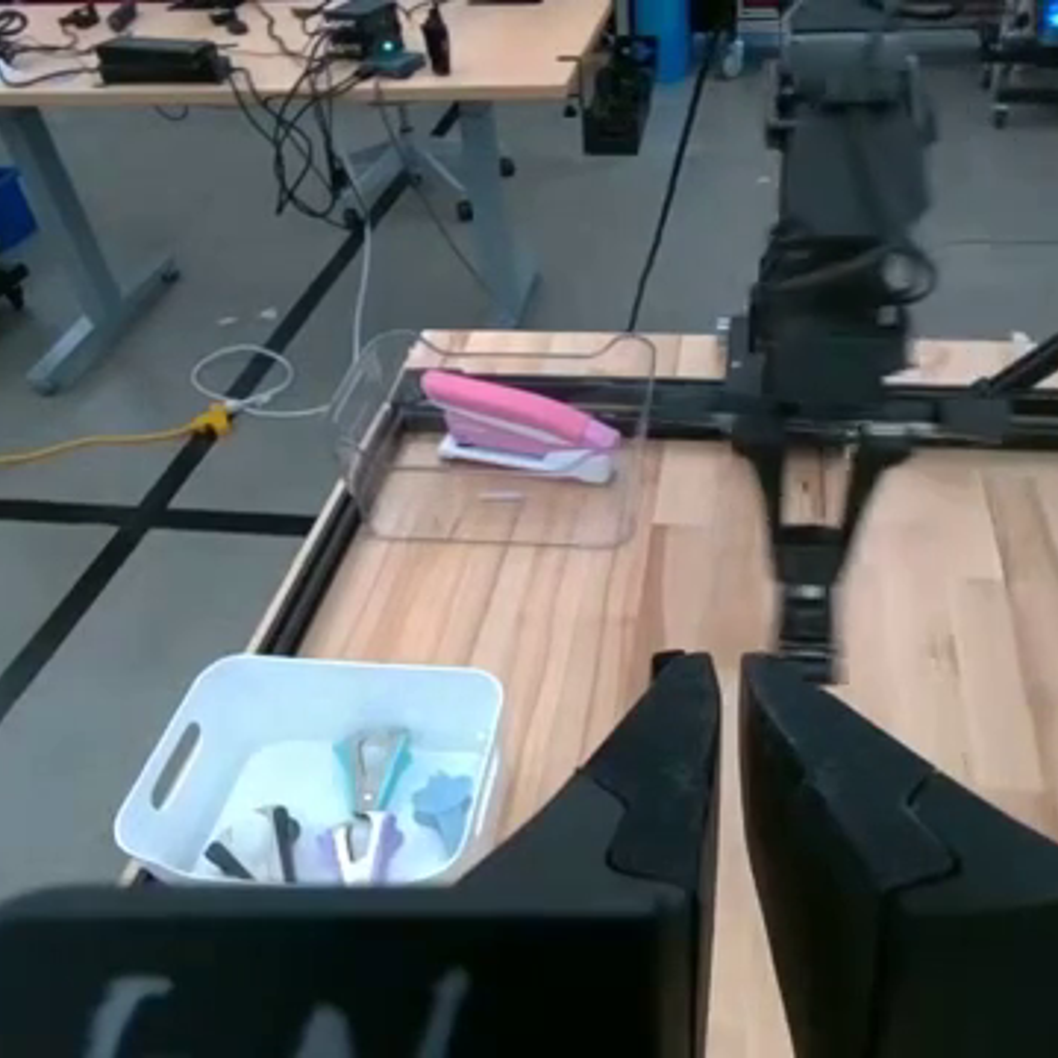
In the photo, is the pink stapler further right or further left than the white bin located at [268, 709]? right
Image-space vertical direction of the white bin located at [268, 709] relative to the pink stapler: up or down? down
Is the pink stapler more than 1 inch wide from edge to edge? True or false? true
